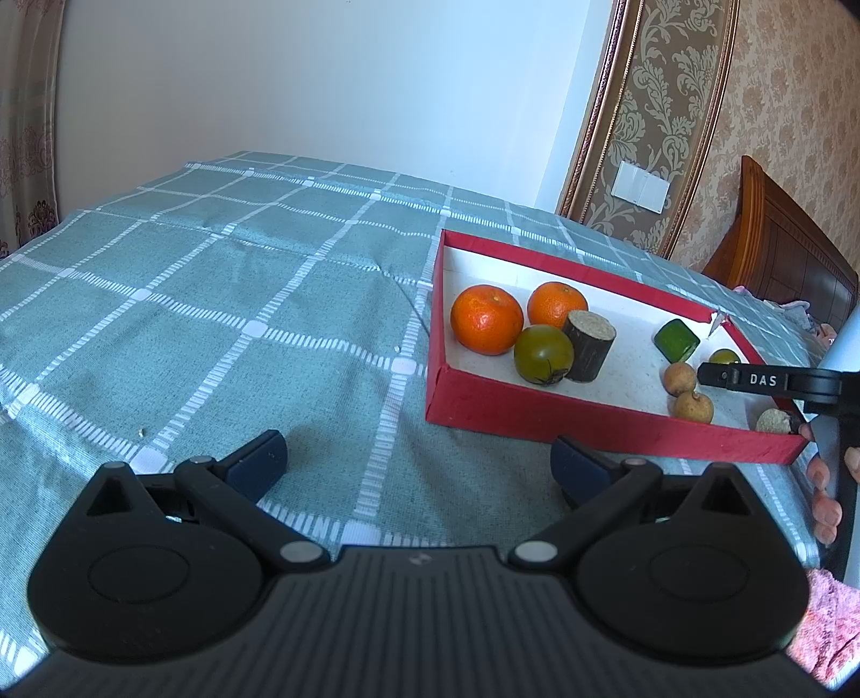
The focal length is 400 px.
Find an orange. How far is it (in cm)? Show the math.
Location: (485, 313)
Edges: (454, 301), (517, 337)
Size in pixels = √((517 - 454)² + (337 - 301)²) = 73 px
Actual size ≈ 4.2 cm
Depth = focal length · actual size / size in pixels = 400 · 4.2 / 73 = 23.0 cm
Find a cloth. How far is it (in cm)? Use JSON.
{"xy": [237, 296], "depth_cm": 23.9}
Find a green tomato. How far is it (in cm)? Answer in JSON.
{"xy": [542, 350], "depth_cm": 21.2}
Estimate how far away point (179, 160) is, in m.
0.710
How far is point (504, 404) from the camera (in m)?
0.174
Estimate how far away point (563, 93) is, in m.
0.751
